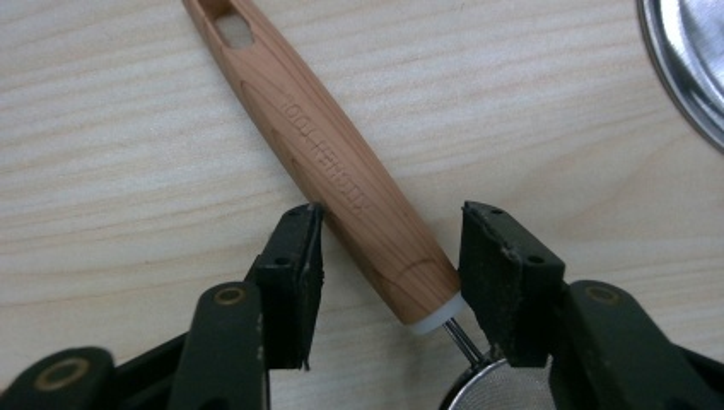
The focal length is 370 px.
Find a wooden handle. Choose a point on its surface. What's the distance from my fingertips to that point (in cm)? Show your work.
Where the fingertips would meet: pixel (393, 229), depth ~ 11.4 cm
Wooden handle: pixel (335, 168), depth ~ 9.5 cm
Forward = object depth - fingertip depth = 9.5 - 11.4 = -1.9 cm
Right of the fingertips ~ -1.6 cm
Down from the fingertips ~ -1.7 cm
Distance = sqrt(forward**2 + right**2 + down**2) = sqrt((-1.9)**2 + (-1.6)**2 + (-1.7)**2) = 3.0 cm
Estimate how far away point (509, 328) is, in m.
0.075
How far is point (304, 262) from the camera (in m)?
0.077
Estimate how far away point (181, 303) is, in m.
0.133
